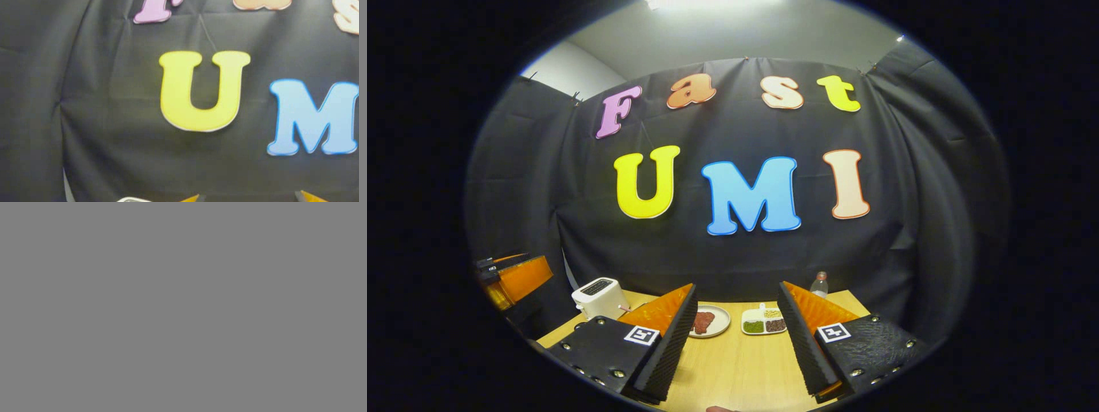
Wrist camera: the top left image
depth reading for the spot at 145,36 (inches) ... 34.5
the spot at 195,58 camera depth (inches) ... 31.0
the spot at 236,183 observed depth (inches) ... 28.2
